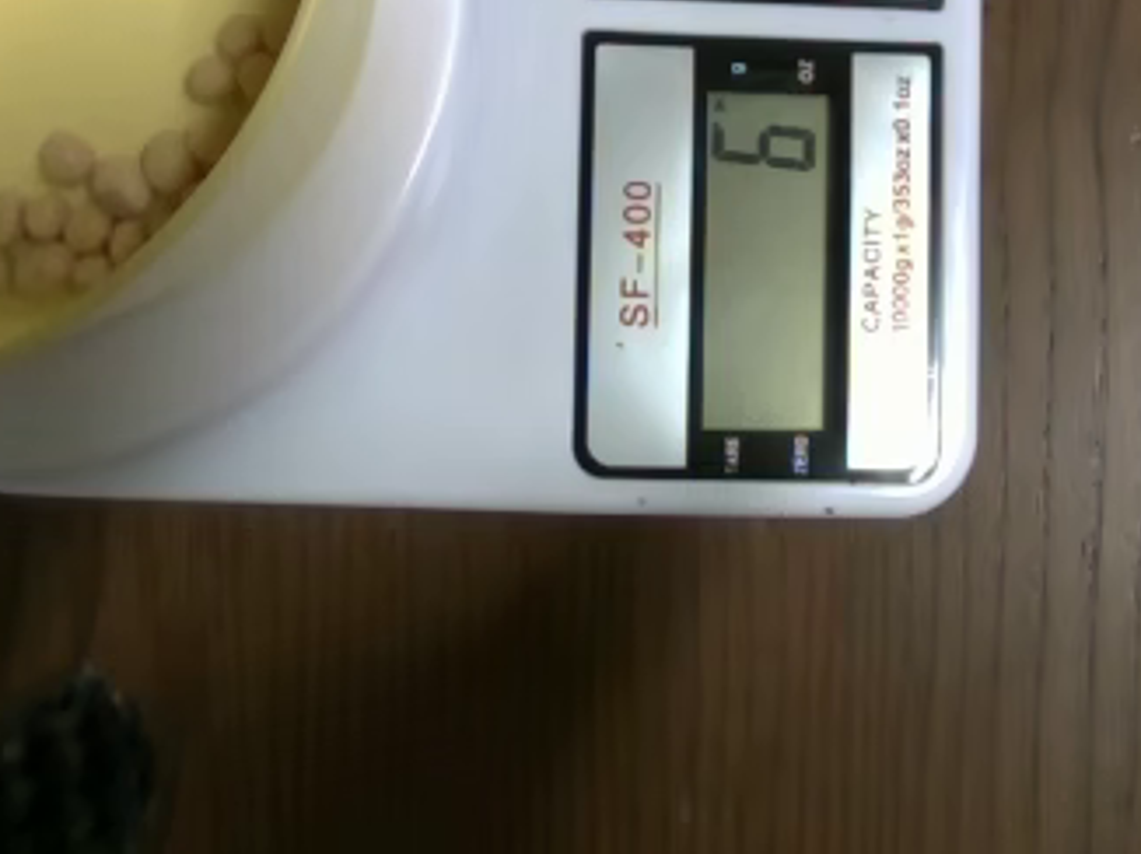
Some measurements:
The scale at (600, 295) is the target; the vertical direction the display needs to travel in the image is down.
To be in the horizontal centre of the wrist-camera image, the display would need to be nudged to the left.
